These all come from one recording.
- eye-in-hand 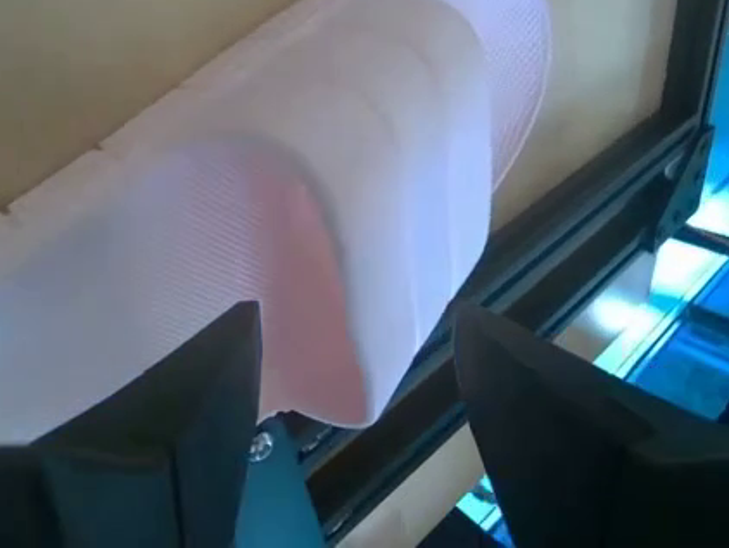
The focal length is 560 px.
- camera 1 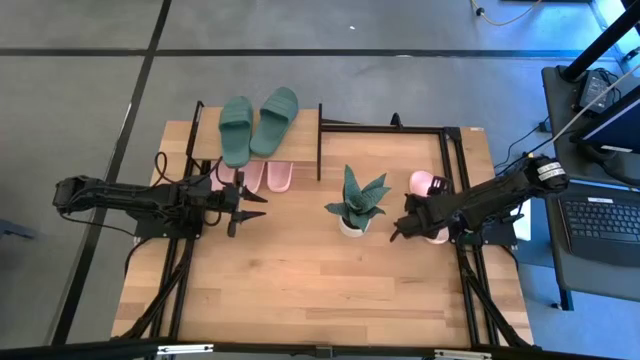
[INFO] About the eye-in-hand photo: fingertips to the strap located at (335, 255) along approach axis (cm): 3
